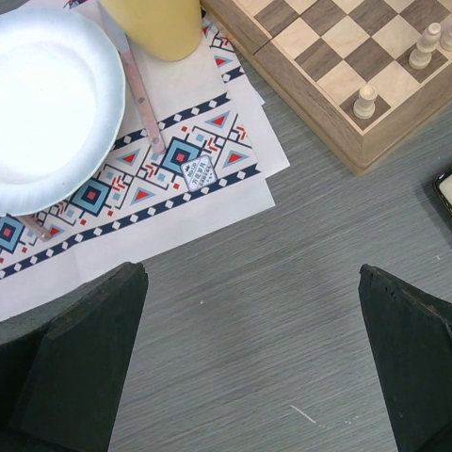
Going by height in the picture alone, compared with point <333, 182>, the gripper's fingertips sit lower.
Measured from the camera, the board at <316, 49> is 319mm away.
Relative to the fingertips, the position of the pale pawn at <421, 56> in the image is higher.
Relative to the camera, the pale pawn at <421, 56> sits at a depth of 294mm.
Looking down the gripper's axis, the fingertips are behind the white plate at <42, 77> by 273mm.
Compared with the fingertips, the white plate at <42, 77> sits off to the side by 213mm left.
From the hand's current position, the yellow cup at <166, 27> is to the left.
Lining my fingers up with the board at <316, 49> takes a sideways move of 55mm right.
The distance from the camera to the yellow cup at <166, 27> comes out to 311mm.
